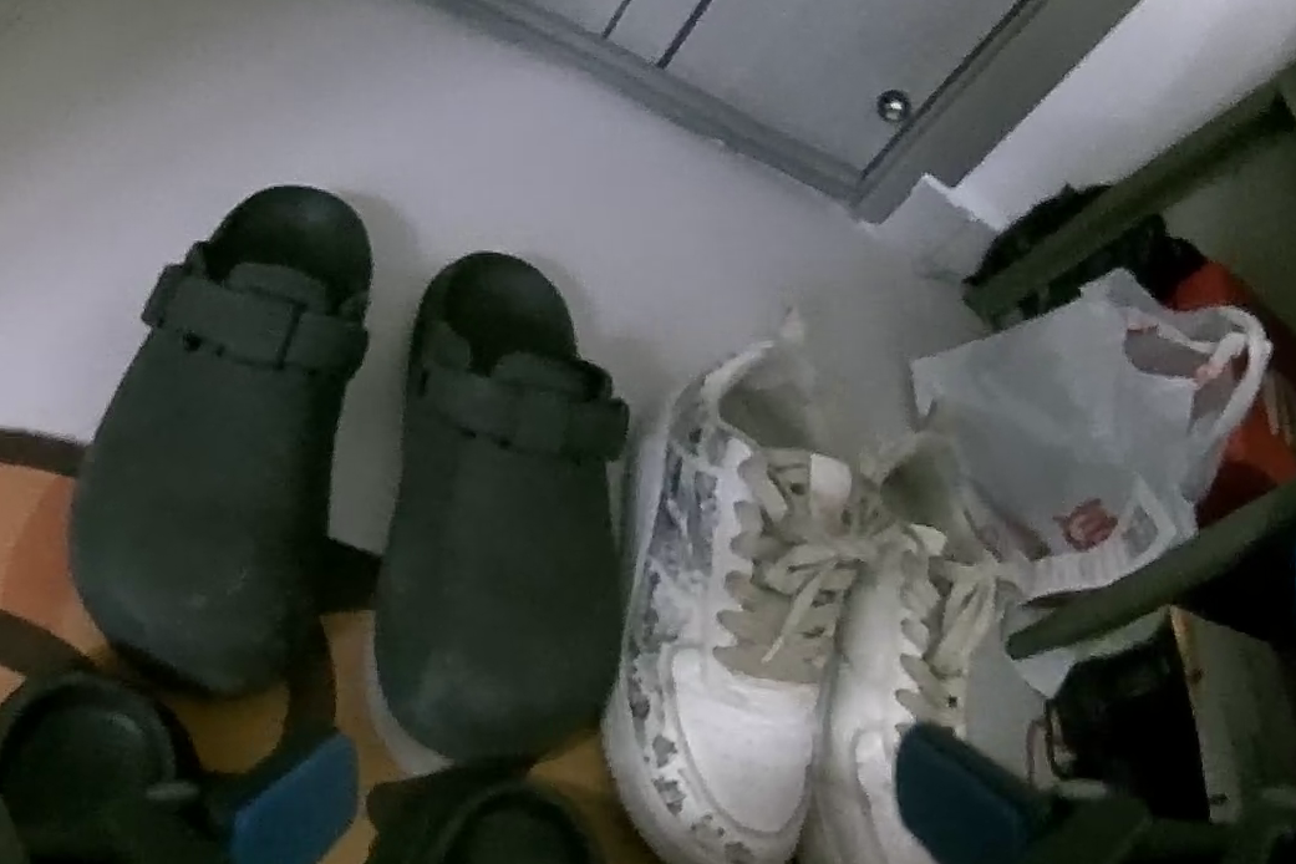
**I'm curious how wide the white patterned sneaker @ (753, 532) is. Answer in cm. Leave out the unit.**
10.8

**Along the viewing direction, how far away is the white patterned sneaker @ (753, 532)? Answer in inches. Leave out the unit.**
17.4

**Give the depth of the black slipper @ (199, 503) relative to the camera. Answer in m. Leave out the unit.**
0.348

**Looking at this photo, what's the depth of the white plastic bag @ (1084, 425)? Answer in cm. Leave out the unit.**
58.6

